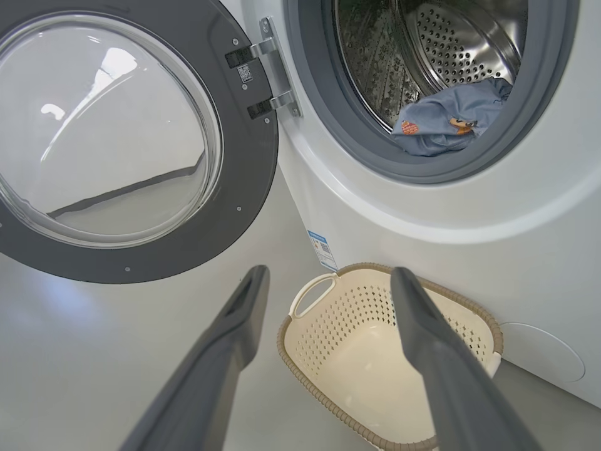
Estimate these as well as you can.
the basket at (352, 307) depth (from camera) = 56.9 centimeters
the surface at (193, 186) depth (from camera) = 47.2 centimeters
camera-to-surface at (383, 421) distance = 42.7 centimeters
